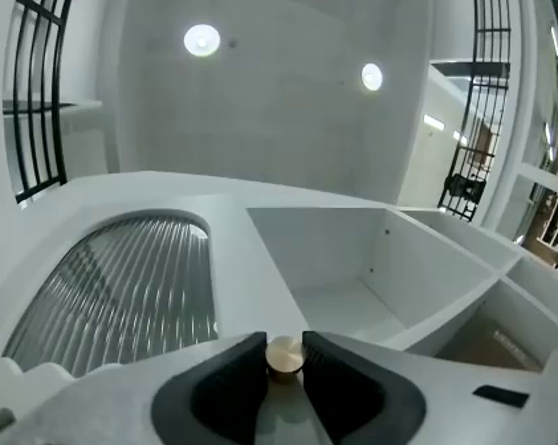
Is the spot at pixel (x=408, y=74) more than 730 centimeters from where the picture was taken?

No.

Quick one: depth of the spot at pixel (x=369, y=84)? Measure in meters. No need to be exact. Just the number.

3.53

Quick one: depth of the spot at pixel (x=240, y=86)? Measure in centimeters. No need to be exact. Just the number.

367

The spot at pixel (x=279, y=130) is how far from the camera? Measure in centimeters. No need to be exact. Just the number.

433

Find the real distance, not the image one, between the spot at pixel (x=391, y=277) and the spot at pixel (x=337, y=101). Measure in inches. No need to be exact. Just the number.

195

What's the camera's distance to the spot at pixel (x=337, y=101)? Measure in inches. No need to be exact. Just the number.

168

